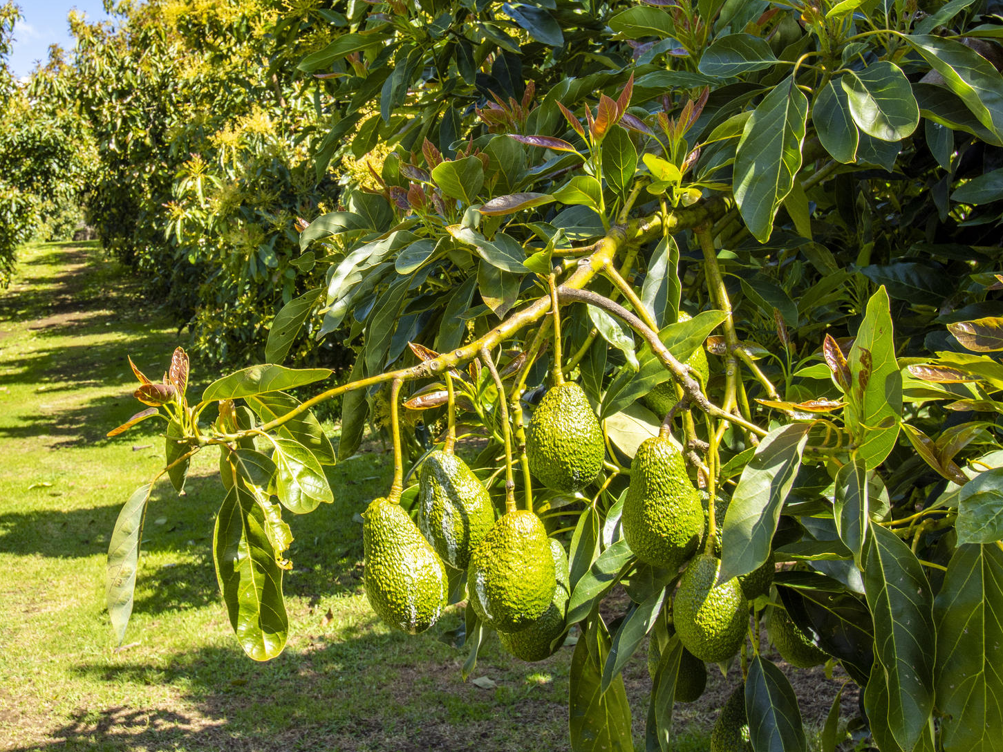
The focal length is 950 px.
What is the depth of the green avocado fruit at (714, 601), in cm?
88.4
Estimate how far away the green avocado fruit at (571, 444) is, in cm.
88.3
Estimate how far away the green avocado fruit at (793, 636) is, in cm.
115.6
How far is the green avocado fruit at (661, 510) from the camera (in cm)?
84.5
